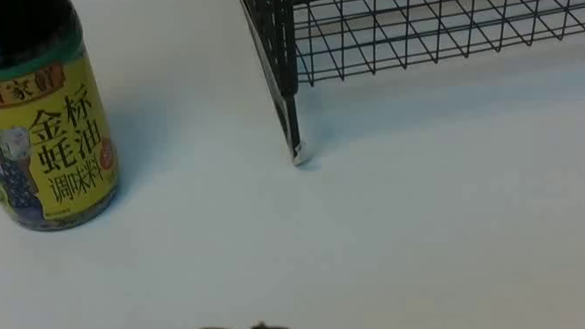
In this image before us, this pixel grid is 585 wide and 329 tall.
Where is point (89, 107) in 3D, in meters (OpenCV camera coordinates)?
(-0.084, -0.024, 0.324)

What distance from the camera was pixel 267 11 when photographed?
0.342m

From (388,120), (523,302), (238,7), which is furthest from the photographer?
(238,7)

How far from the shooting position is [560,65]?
41.2 cm

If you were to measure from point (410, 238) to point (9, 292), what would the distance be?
0.545 feet

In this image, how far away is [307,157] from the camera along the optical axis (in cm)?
37.1

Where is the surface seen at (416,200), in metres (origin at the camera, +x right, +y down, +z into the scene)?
(0.052, 0.016, 0.344)

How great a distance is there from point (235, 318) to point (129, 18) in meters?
0.246

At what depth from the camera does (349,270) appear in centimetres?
31.6

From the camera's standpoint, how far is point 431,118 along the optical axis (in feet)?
1.270

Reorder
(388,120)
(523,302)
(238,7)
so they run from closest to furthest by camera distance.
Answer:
1. (523,302)
2. (388,120)
3. (238,7)

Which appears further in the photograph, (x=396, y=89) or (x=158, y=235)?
(x=396, y=89)

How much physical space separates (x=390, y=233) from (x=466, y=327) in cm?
5.4

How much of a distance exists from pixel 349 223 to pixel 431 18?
0.529 ft

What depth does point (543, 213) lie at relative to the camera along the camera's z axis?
13.15 inches

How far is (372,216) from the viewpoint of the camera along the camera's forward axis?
1.110 ft

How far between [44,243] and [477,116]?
209 millimetres

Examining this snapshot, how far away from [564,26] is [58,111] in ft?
0.850

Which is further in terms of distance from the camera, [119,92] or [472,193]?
[119,92]

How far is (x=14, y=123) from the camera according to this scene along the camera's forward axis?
300 millimetres

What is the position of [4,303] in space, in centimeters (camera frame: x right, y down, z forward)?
(-11.6, 5.6, 31.3)

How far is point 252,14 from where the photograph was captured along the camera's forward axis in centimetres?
42.0

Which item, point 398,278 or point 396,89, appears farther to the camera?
point 396,89
